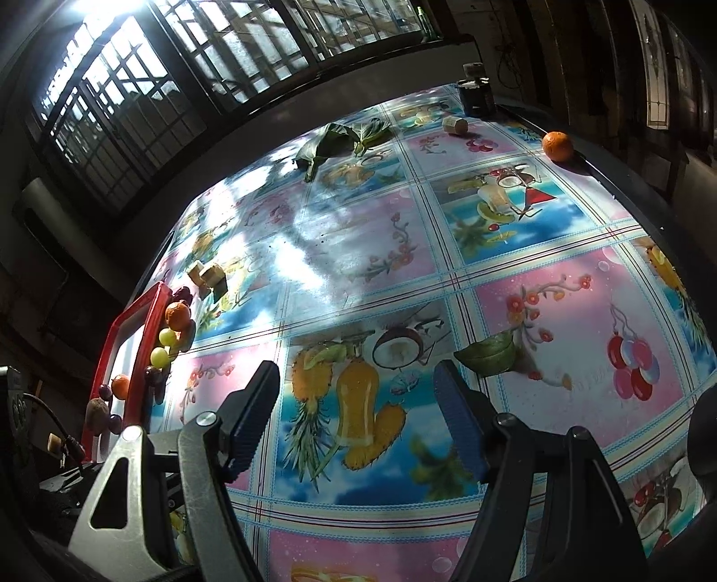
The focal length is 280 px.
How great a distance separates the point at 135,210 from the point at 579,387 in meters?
2.177

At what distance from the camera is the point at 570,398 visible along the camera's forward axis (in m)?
0.107

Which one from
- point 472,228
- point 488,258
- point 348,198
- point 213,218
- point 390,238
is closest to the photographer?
point 488,258

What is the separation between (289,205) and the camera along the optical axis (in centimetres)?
37.4

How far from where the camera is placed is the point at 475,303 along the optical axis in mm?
170

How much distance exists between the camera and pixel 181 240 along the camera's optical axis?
1.813ft

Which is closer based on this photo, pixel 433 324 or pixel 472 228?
pixel 433 324

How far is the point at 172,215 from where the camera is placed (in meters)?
1.438

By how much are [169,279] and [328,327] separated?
408 millimetres

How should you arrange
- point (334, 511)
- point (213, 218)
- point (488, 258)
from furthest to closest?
1. point (213, 218)
2. point (488, 258)
3. point (334, 511)

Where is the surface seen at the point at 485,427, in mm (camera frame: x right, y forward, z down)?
(39, 70, 40)

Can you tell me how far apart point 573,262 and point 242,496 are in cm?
28.9

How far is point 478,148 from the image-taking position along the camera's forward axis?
284 mm

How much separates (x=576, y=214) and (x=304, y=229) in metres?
0.286

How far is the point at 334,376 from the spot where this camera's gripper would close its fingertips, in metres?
0.058

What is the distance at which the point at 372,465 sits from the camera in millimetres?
134

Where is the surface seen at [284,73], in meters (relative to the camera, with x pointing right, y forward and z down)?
(-0.362, 1.034, -1.132)

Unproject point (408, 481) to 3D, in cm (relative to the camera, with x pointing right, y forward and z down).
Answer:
(2.8, 12.0, 9.9)

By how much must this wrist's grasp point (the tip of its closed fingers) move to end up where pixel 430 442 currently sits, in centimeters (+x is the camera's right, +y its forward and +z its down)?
(4.0, 0.1, 4.3)

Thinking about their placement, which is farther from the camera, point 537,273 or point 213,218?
point 213,218

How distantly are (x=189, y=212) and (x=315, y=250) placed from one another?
1.850 feet

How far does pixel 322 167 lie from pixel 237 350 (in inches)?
13.06

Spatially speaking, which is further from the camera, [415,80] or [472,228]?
[415,80]

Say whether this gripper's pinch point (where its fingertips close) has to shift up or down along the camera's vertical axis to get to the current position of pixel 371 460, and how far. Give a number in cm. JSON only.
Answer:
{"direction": "down", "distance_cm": 5.7}

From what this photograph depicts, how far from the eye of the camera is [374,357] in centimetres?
17.9

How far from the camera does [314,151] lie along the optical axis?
1.550 feet

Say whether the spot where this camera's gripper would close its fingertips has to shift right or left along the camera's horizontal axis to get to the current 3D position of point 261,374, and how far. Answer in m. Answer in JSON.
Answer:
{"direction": "left", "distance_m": 0.038}
